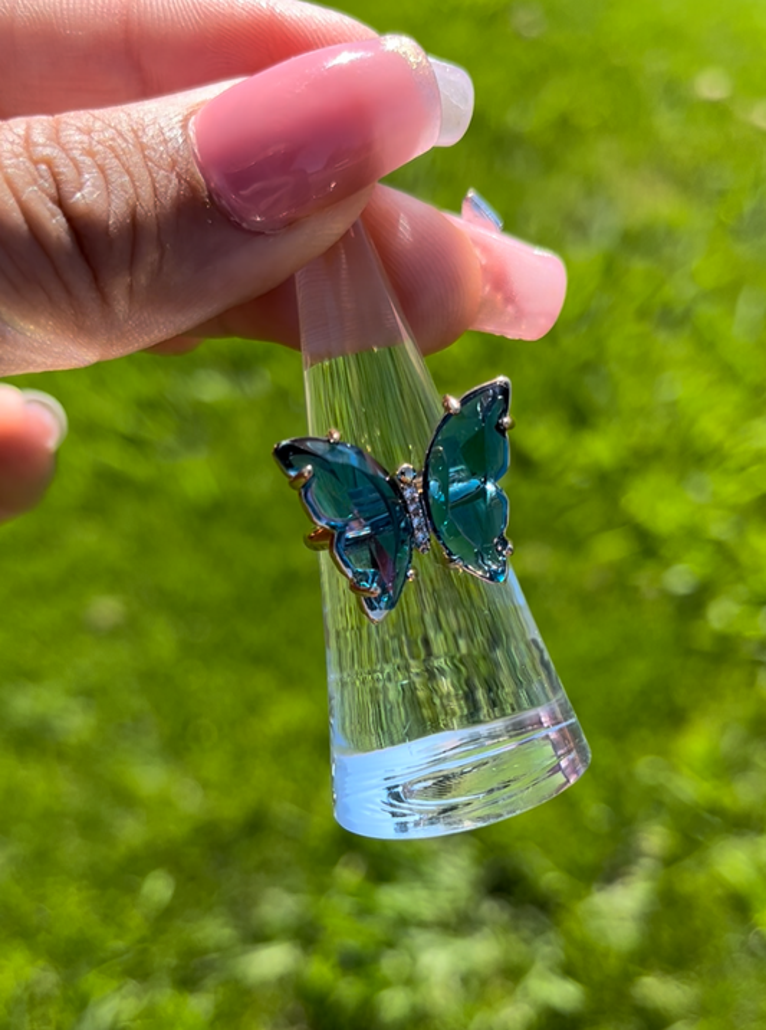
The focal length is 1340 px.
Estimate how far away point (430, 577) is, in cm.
12.8
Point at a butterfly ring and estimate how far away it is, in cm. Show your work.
Pixel: (410, 498)
Opposite edges: (306, 538), (508, 463)
Apparent size = sqrt((508 - 306)^2 + (538 - 463)^2) = 215 px
Actual size: about 2.0 cm
Depth = focal length * actual size / apparent size = 1340 * 2.0 / 215 = 12.5 cm
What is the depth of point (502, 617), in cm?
13.1
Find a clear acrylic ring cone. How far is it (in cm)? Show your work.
Pixel: (447, 629)
Opposite edges: (335, 245), (473, 827)
Apparent size = sqrt((473 - 335)^2 + (827 - 245)^2) = 598 px
Actual size: about 5.7 cm
Depth = focal length * actual size / apparent size = 1340 * 5.7 / 598 = 12.8 cm
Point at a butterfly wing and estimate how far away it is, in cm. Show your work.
Pixel: (472, 482)
Opposite edges: (469, 571), (476, 387)
Apparent size = sqrt((476 - 469)^2 + (571 - 387)^2) = 184 px
Actual size: about 1.7 cm
Depth = focal length * actual size / apparent size = 1340 * 1.7 / 184 = 12.4 cm
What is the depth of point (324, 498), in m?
0.120
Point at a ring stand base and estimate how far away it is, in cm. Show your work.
Pixel: (460, 774)
Opposite edges: (337, 806), (587, 745)
Apparent size = sqrt((587 - 337)^2 + (806 - 745)^2) = 257 px
Actual size: about 2.4 cm
Depth = focal length * actual size / apparent size = 1340 * 2.4 / 257 = 12.5 cm
